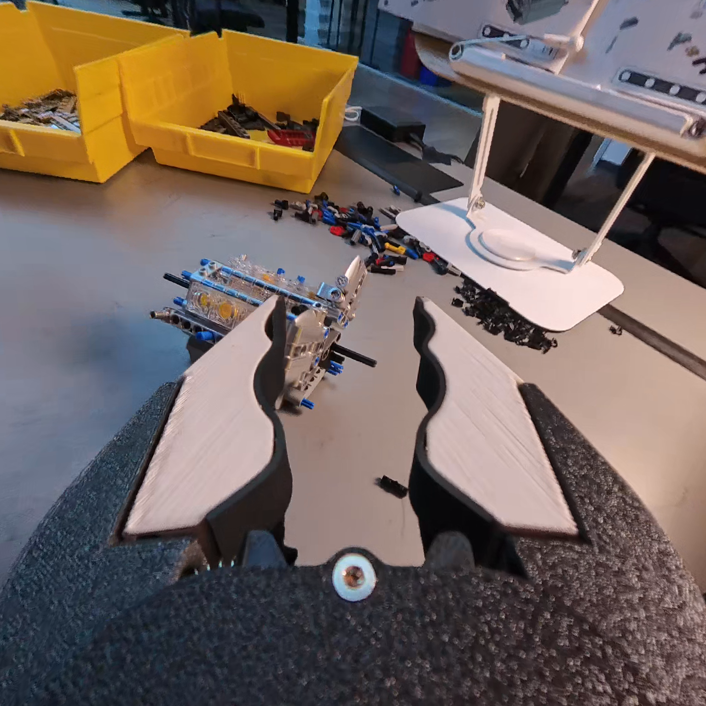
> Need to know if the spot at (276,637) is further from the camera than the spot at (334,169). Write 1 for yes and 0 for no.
0
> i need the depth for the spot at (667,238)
90.4 inches
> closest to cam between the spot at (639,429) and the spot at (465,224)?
the spot at (639,429)
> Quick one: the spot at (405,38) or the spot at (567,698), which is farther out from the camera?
the spot at (405,38)
